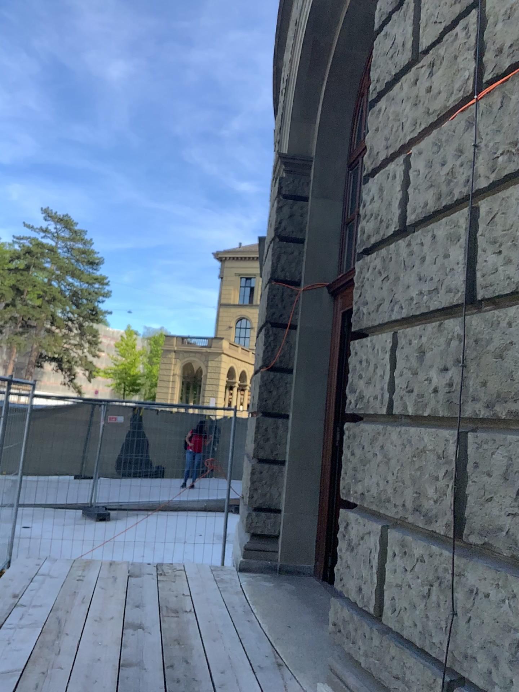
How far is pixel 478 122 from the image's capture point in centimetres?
264

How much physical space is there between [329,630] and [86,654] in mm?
1581

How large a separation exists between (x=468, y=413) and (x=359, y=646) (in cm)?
143

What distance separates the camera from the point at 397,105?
3408 millimetres

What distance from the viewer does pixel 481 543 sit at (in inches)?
89.5

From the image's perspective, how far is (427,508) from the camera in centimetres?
262

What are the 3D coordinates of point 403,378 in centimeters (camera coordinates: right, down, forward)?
(74, 20, 296)

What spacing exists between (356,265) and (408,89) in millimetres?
1039

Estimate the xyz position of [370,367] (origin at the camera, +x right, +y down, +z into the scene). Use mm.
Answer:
(636, 166, 3297)

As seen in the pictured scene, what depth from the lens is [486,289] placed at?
2.44 m

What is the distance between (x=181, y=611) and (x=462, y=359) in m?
3.29

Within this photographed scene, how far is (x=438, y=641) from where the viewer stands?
2428 millimetres

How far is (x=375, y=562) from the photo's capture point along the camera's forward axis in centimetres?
296

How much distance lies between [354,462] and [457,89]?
206 cm

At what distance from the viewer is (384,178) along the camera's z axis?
11.4 ft

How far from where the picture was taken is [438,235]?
2.84 meters

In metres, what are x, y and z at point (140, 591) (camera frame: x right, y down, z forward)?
(-1.01, 2.18, 4.97)
